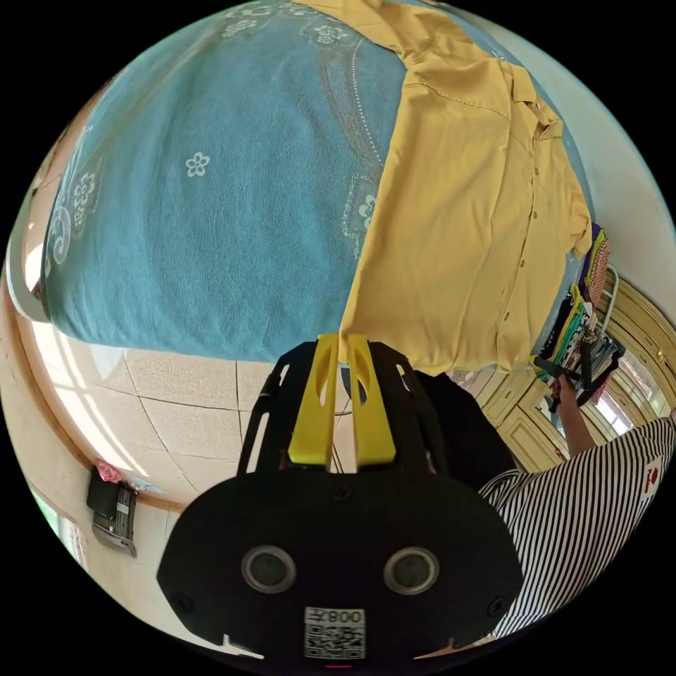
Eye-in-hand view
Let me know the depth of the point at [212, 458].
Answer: It's 92.9 cm away.
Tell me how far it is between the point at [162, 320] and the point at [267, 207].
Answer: Looks like 12.8 cm.
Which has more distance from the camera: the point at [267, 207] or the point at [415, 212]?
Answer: The point at [415, 212] lies farther out.
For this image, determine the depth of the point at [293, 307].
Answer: Roughly 16.1 cm from the viewpoint.
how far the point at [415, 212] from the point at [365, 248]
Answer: They're about 7.0 cm apart.
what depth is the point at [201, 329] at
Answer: I'd say 14.6 cm.
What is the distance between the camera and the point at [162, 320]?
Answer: 12.9 cm.
